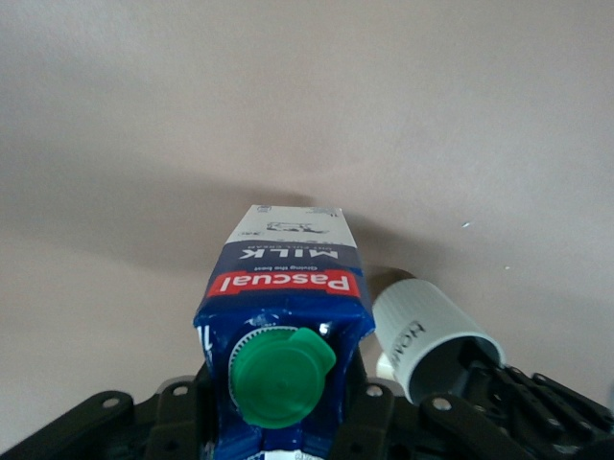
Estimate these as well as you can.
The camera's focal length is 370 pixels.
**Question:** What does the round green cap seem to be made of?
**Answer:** It seems to be made of plastic.

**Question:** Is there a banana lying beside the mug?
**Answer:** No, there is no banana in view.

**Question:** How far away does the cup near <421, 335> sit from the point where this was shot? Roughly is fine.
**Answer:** roughly 27 cm

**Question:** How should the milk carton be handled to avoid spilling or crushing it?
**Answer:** Gently, keeping it upright

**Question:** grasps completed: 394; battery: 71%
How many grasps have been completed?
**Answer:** 394 grasps have been completed.

